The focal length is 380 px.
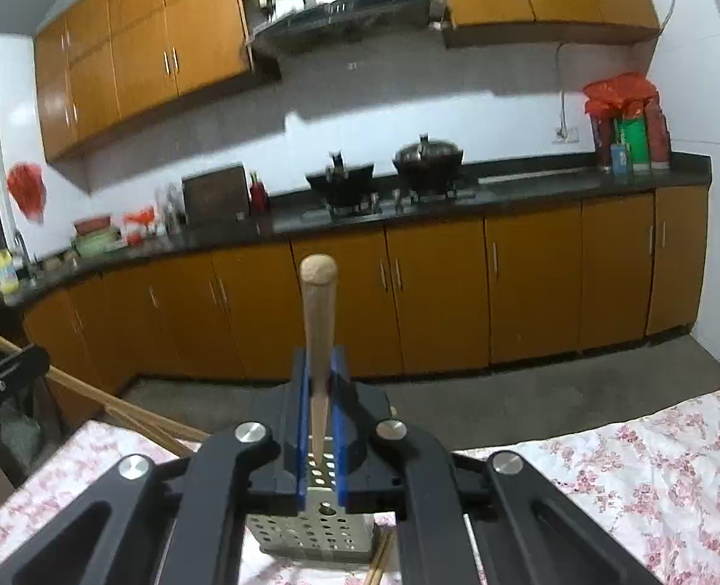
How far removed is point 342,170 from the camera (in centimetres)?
147.8

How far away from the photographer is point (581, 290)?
1.366 metres

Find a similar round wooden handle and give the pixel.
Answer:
(320,320)

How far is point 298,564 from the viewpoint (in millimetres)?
325

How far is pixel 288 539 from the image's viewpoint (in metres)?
0.321

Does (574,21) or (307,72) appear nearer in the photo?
(574,21)

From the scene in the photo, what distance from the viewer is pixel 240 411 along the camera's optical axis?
162.4 cm

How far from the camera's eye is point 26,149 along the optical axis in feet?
5.073

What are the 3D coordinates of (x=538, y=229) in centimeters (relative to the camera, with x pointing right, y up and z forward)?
(68.1, 22.6, 130.6)

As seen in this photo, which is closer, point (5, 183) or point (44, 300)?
point (44, 300)

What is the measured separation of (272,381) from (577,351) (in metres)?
1.430

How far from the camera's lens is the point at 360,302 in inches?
59.97

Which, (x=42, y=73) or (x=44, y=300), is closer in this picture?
(x=44, y=300)

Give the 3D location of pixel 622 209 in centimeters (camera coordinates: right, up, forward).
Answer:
(106.2, 30.4, 121.4)

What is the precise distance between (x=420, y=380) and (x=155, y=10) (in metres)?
2.244

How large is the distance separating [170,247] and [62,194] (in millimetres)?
1192

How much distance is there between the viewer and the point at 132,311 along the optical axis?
1733 mm

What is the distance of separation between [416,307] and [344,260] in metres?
0.342
